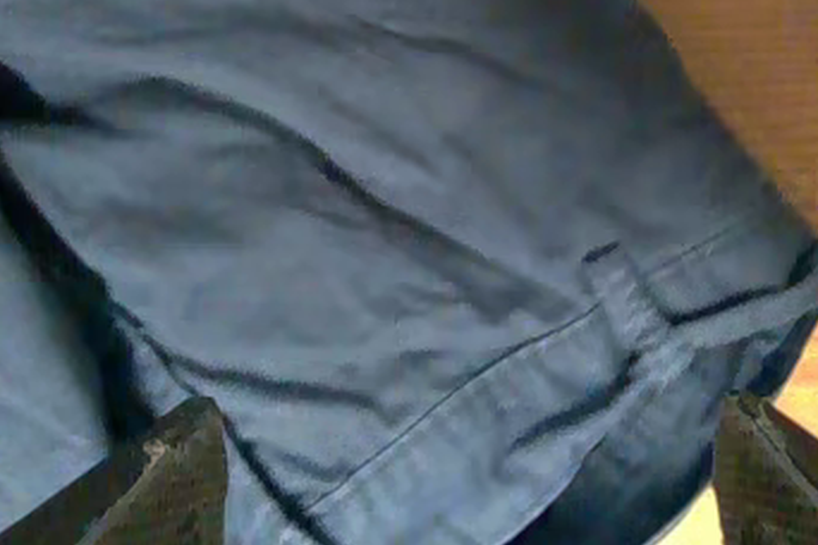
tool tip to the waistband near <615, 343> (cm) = 14
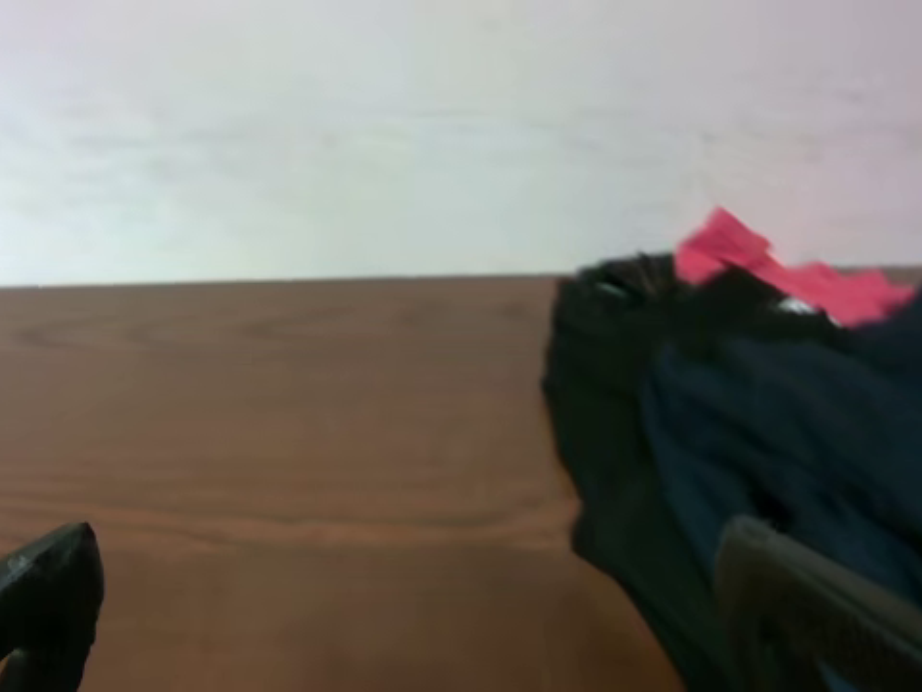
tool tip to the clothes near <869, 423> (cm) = 37
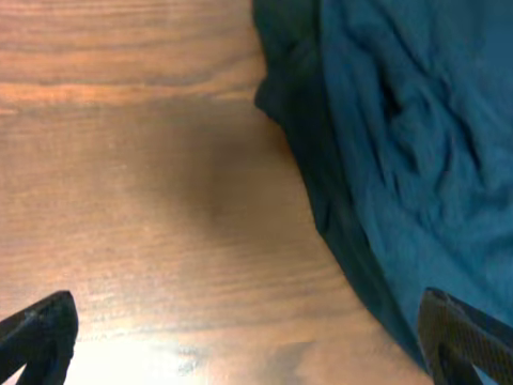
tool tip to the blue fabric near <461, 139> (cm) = 23
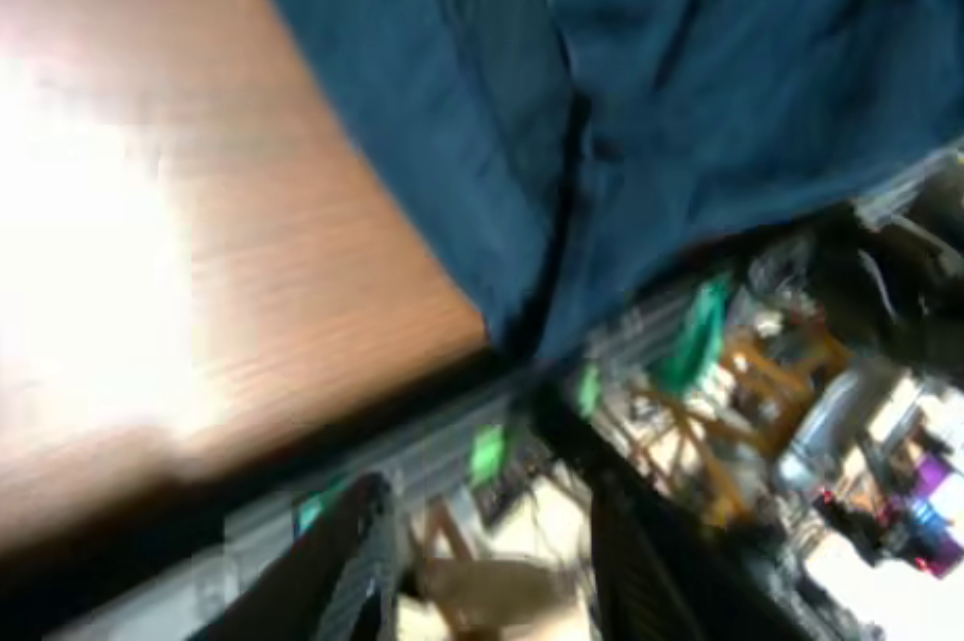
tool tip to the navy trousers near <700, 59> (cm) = 23
